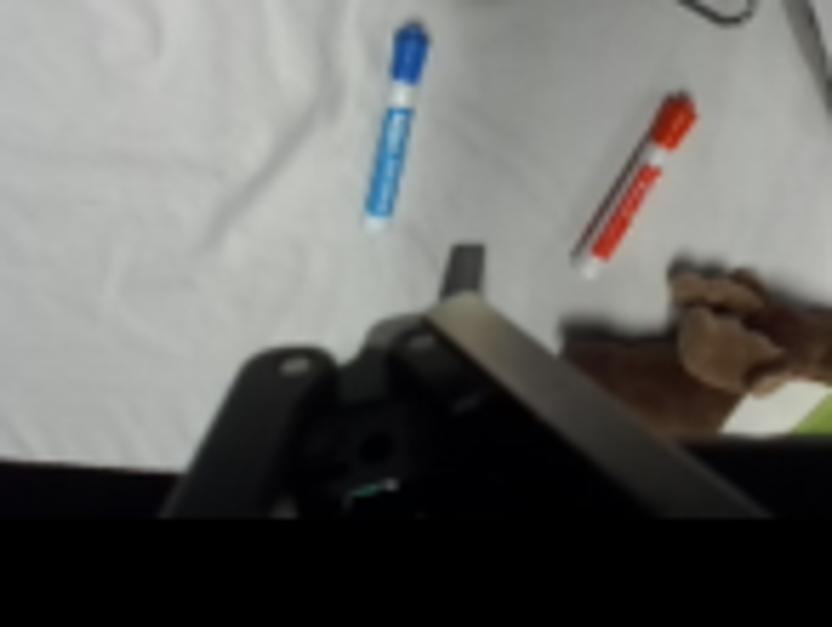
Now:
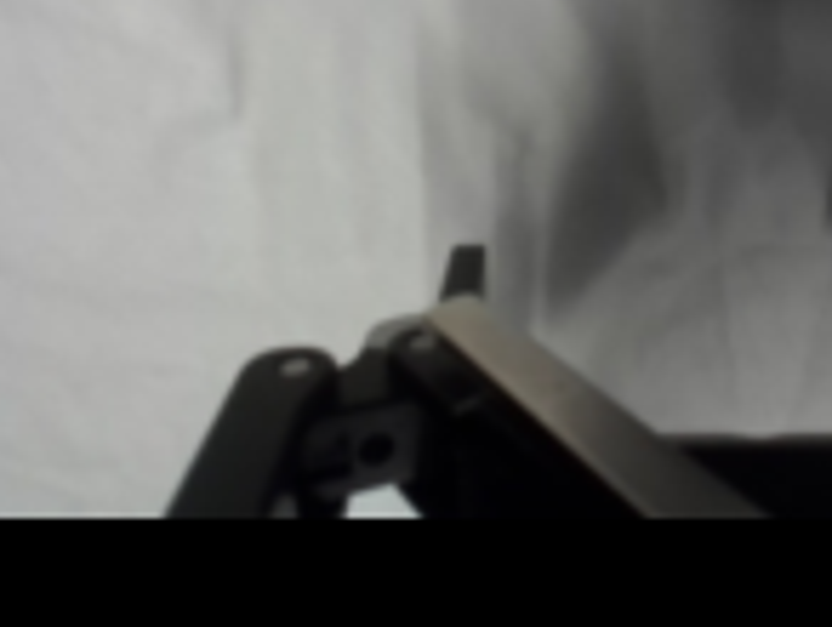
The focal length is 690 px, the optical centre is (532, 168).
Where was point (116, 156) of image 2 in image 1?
[76, 72]
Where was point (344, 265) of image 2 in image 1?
[215, 139]
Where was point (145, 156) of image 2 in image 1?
[95, 73]
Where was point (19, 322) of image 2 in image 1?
out of view
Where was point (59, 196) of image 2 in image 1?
[33, 93]
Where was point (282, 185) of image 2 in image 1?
[181, 94]
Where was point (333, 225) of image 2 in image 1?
[209, 117]
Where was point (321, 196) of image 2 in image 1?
[204, 102]
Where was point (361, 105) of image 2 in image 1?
[230, 56]
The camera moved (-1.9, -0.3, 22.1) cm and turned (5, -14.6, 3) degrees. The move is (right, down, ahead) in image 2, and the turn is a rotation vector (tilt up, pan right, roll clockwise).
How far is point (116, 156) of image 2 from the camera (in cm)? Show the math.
Same point in image 1: (76, 72)
Lens distortion: small
With the camera's turn undone = (76, 72) rotated by (-5, 14.6, -3) degrees = (296, 157)
Disparity in x = 296 - 116 = 180 px
Pixels from centre = 296 - 532 = -236 px
Depth = (focal length * move right - pixels from centre * move ahead) / disparity = (690 * (-1.9) - (-236) * 22.1) / 180 = (-1311 - (-5215.6)) / 180 = 3904.6 / 180 = 21.7 cm
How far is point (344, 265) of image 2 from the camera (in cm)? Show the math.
Same point in image 1: (215, 139)
Lens distortion: small
With the camera's turn undone = (215, 139) rotated by (-5, 14.6, -3) degrees = (410, 210)
Disparity in x = 410 - 344 = 66 px
Pixels from centre = 410 - 532 = -122 px
Depth = (focal length * move right - pixels from centre * move ahead) / disparity = (690 * (-1.9) - (-122) * 22.1) / 66 = (-1311 - (-2696.2)) / 66 = 1385.2 / 66 = 21.0 cm
